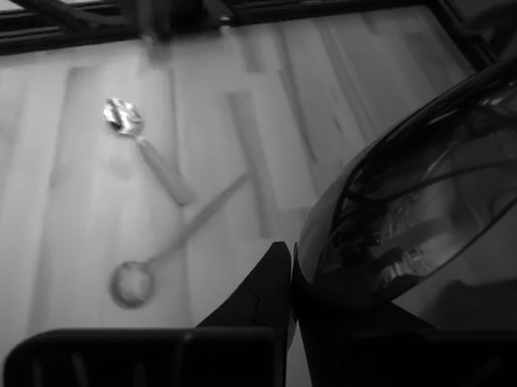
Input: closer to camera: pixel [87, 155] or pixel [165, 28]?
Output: pixel [87, 155]
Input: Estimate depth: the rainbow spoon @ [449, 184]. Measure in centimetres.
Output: around 6.2 centimetres
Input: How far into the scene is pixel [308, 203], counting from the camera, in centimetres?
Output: around 35.0 centimetres
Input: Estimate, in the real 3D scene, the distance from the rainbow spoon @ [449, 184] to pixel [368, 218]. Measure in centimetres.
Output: around 1.6 centimetres
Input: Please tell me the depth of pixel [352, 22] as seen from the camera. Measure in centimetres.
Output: around 50.2 centimetres
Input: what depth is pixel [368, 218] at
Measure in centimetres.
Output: around 6.8 centimetres
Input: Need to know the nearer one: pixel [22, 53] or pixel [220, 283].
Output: pixel [220, 283]
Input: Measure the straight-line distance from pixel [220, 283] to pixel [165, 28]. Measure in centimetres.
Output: around 35.9 centimetres
